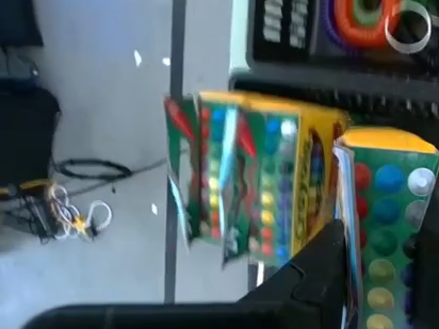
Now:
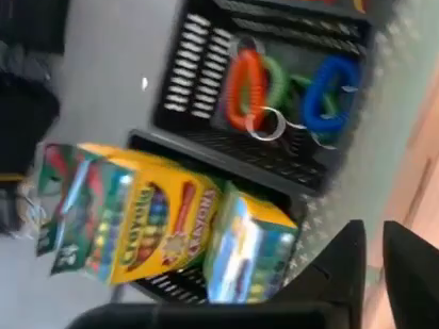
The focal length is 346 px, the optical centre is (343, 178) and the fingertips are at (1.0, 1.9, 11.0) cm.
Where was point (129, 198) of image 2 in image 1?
[296, 153]
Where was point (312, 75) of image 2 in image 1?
out of view
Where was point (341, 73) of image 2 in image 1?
out of view
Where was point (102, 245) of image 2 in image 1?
[271, 221]
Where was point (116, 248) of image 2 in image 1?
[292, 220]
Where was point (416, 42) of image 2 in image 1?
out of view
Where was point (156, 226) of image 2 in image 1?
[316, 186]
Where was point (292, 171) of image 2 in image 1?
out of view
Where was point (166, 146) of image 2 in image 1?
[283, 85]
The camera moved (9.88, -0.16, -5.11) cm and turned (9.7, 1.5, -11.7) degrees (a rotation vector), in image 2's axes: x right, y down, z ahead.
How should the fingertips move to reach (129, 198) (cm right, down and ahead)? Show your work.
Match in image 1: (296, 153)
Lens distortion: small
Corrected for the turn = (296, 153) rotated by (-9.7, -1.5, 11.7) degrees = (287, 201)
Disparity in x = 287 − 129 = 158 px
Pixels from centre = 287 − 343 = -56 px
Depth = (focal length × move right − pixels from centre × move ahead) ÷ disparity = (346 × 9.88 − (-56) × (-5.11)) ÷ 158 = (3418.48 − 286.16) ÷ 158 = 3132.32 ÷ 158 = 19.8 cm
Right of the camera ≈ -12.4 cm
Down from the camera ≈ 1.1 cm
From the fingertips = (right, down, depth) − fingertips = (-12.4, 1.1, 19.8) − (1.0, 1.9, 11.0) = (-13.4, -0.8, 8.8) cm
Between the fingers? no
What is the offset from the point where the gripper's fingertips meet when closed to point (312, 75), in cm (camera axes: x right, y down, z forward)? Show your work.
Match in image 1: out of view, so can't triangulate
Depth by eye ≈ 26.1 cm
Right of the camera = (x − centre x) × depth ÷ focal length = (312 − 343) × 26.1 ÷ 346 = -2.3 cm
Down from the camera = (y − centre y) × depth ÷ focal length = (75 − 178) × 26.1 ÷ 346 = -7.8 cm
From the fingertips = (right, down, depth) − fingertips = (-2.3, -7.8, 26.1) − (1.0, 1.9, 11.0) = (-3.3, -9.7, 15.1) cm
Between the fingers? no
